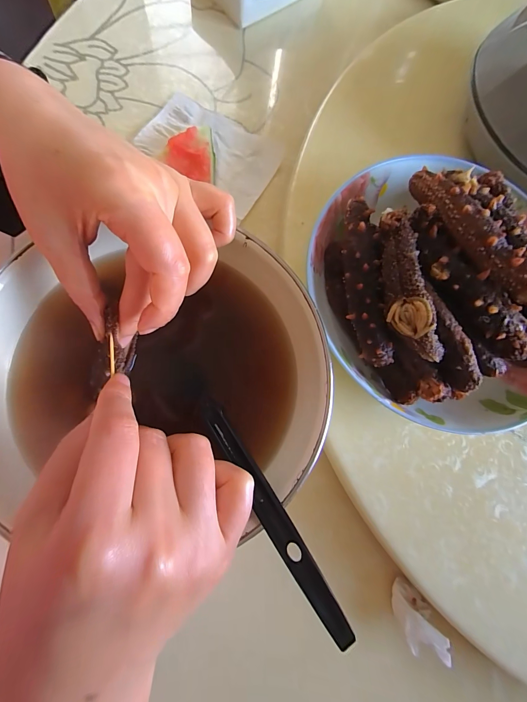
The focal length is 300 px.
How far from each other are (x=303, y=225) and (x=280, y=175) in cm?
8.7

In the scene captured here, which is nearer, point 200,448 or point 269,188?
point 200,448

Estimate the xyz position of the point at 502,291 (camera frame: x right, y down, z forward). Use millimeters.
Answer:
(138, -35, 181)

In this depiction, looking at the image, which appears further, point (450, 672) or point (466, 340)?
point (450, 672)

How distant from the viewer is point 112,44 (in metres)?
0.295

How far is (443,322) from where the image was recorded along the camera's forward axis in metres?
0.186

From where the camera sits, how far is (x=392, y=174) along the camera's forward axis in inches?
8.87

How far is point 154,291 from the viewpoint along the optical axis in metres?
0.139

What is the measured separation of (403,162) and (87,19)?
0.355 metres

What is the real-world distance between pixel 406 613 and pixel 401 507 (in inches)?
3.07

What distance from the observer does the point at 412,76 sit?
35.8 cm

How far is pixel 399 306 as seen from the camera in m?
0.181

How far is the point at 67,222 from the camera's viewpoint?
0.449 feet

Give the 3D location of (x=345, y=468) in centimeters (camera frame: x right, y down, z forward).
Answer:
(5.7, 8.2, 21.8)

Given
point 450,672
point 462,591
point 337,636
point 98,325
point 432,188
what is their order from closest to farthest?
1. point 337,636
2. point 98,325
3. point 432,188
4. point 462,591
5. point 450,672

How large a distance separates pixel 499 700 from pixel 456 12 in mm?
619

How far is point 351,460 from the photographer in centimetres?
21.9

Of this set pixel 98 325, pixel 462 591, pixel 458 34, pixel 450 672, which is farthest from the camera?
pixel 458 34

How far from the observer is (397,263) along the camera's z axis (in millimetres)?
183

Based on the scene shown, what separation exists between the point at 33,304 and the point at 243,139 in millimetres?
246

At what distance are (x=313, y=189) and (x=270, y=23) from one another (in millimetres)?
242

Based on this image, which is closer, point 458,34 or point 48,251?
point 48,251

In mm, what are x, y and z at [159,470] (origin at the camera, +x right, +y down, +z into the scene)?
(-43, 49, 124)
